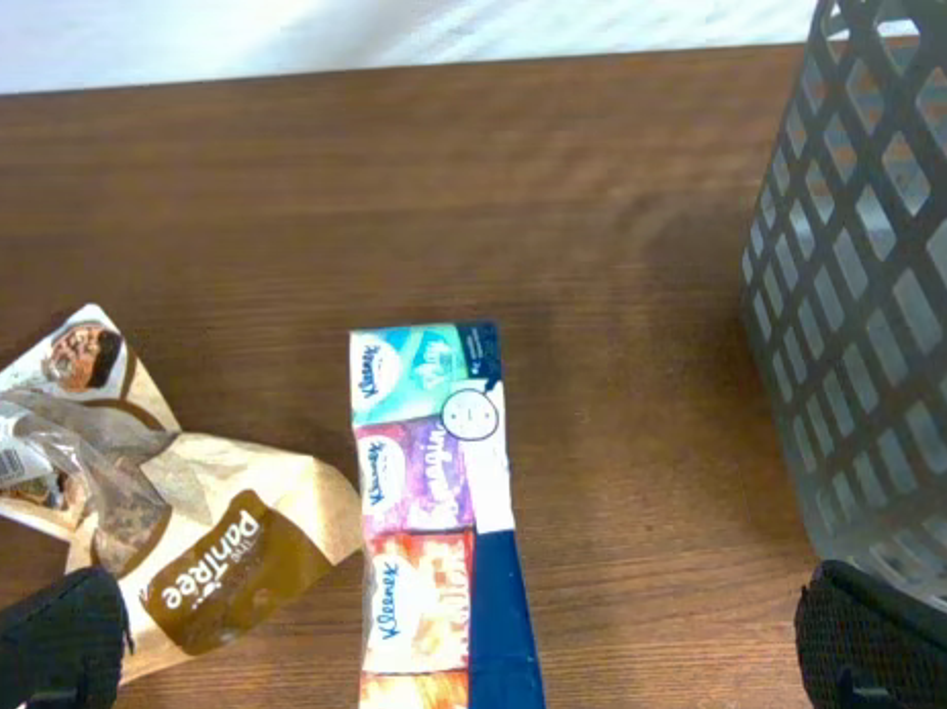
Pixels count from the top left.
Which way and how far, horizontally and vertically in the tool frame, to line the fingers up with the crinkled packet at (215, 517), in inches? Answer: It's 4.7 inches to the left and 4.8 inches down.
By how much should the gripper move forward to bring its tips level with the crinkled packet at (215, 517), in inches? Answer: Close to 6.7 inches.
